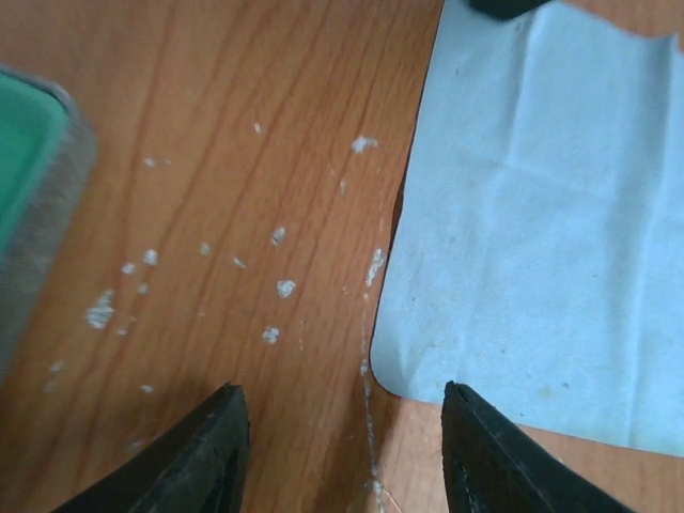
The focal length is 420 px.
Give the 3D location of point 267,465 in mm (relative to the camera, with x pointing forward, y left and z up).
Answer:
(101, 17, -50)

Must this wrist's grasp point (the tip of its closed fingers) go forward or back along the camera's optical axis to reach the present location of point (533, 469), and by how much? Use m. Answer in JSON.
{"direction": "back", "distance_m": 0.037}

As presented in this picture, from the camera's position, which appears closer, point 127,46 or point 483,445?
point 483,445

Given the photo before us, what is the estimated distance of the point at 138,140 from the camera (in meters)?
0.10

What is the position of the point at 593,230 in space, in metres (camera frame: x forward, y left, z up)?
(0.129, -0.080, 0.009)

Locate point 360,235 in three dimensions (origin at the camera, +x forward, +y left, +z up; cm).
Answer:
(11.4, -0.6, 0.6)

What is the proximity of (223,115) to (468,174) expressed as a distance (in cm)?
7.1

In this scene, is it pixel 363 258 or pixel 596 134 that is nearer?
pixel 363 258

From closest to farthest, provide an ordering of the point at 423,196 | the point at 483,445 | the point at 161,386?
1. the point at 483,445
2. the point at 161,386
3. the point at 423,196

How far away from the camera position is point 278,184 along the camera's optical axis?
111mm

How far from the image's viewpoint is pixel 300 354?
0.347ft

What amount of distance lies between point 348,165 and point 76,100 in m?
0.07

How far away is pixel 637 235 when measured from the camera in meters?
0.13

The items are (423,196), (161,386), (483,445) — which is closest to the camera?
(483,445)

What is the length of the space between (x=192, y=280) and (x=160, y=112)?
0.04 metres

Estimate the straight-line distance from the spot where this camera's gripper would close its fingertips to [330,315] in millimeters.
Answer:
24

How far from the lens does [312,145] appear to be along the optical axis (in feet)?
0.38

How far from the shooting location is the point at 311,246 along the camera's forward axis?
0.11 m

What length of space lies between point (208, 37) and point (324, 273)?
0.07 meters

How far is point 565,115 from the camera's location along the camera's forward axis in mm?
134

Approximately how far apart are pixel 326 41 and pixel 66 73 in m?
0.07

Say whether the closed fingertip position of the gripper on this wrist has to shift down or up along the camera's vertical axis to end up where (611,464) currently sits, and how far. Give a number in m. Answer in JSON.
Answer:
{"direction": "down", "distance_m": 0.025}

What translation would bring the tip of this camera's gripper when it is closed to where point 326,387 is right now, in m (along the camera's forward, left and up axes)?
(0.011, 0.004, 0.002)

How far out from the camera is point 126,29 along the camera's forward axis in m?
0.11

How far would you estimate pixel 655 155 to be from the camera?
13.9 centimetres

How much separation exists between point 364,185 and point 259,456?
75 millimetres
